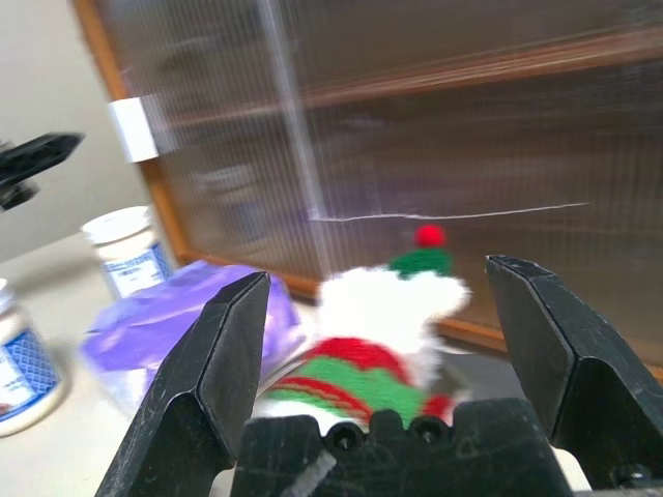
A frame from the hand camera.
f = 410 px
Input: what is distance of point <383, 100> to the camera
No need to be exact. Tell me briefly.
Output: Depth: 0.22 m.
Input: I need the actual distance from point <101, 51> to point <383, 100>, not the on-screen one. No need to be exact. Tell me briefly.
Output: 0.28 m
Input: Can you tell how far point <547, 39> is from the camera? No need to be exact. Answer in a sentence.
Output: It's roughly 0.16 m from the lens.
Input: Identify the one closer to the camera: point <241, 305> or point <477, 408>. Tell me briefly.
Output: Looks like point <477, 408>.
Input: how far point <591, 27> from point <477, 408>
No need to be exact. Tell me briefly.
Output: Estimated: 0.16 m.
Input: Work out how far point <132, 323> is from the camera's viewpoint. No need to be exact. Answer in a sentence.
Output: Its depth is about 0.23 m.
